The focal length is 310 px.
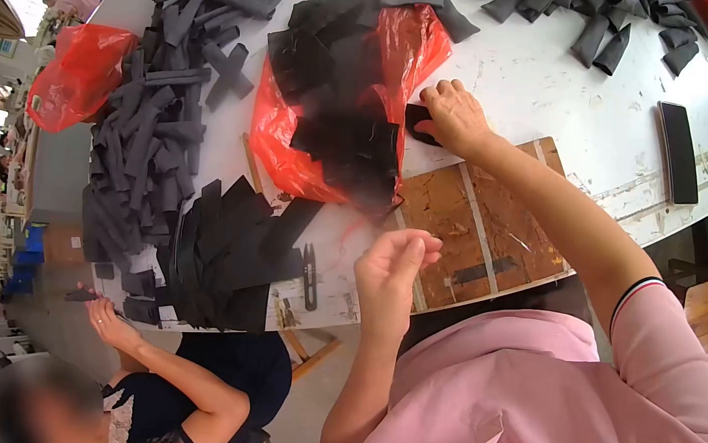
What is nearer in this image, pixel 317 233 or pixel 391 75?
pixel 391 75

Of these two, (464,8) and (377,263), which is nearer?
(377,263)

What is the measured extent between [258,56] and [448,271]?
51.8 cm

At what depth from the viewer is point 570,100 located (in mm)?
335

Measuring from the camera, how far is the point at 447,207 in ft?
1.270

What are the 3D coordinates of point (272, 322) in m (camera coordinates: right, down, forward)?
(-0.136, 0.170, 0.486)

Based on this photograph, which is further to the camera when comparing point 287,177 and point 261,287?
point 261,287

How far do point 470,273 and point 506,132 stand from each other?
0.197m

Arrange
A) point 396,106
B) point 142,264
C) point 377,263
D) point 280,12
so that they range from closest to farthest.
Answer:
point 377,263, point 396,106, point 280,12, point 142,264

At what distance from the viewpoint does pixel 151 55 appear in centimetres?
51.4

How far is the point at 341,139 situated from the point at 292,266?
0.207 metres

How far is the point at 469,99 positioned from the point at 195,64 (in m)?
0.586

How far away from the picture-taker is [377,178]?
39.8 centimetres

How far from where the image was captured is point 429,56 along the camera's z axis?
38.5 centimetres

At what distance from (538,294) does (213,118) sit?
0.657 m

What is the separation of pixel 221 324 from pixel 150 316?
25.8 centimetres

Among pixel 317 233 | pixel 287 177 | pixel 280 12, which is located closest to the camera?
pixel 287 177

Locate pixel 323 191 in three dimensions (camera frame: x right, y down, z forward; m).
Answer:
(-0.040, -0.039, 0.406)

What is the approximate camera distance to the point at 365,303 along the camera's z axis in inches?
10.87

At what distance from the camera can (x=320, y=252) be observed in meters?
0.457

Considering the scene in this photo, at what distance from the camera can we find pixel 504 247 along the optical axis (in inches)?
14.25

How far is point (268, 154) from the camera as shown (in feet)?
1.384

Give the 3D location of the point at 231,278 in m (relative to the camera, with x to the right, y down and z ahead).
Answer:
(-0.200, 0.095, 0.472)
